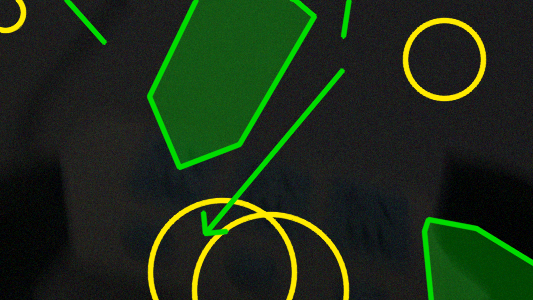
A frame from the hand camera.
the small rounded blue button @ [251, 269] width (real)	0.5 in.
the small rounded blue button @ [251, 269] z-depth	5.7 in.
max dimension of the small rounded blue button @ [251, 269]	0.7 in.
